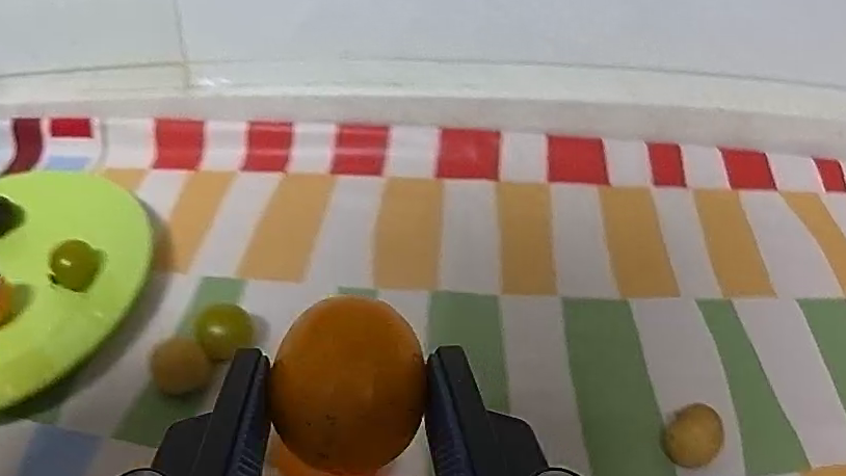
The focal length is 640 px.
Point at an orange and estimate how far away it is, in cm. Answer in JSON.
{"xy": [346, 380], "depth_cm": 10.5}
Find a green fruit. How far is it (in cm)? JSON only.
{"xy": [225, 329], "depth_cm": 28.9}
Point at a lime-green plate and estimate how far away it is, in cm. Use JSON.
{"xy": [57, 324], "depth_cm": 31.1}
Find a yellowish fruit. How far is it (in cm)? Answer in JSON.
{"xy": [692, 438], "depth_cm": 21.9}
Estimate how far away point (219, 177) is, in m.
0.437
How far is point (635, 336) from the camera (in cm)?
29.2
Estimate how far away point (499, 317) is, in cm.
31.2
